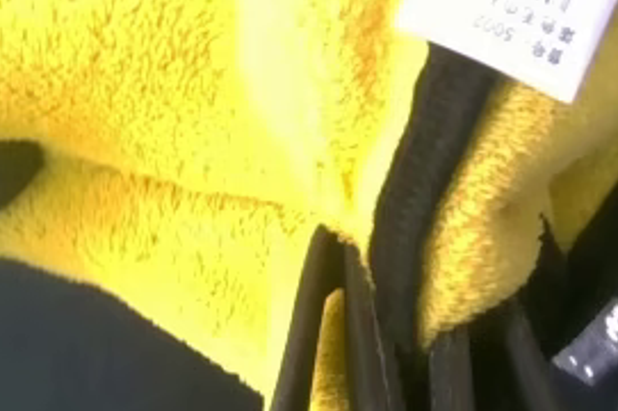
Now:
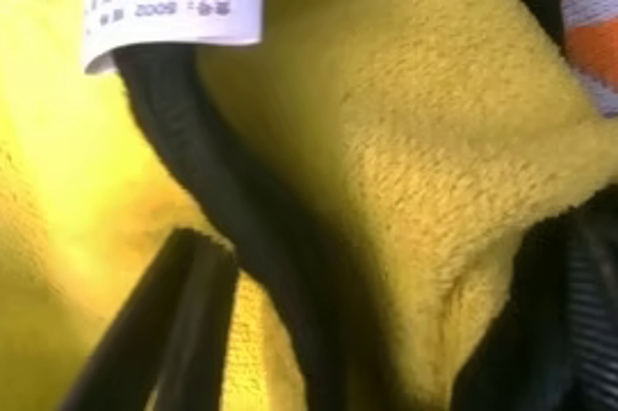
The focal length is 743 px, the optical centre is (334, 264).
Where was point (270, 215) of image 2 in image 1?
on the gripper
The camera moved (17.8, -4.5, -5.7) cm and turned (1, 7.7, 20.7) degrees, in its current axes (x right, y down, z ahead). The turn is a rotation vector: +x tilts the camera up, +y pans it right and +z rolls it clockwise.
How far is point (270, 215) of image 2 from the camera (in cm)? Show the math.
Same point in image 1: it moves with the camera, so can't triangulate
Depth by eye ≈ 9.7 cm
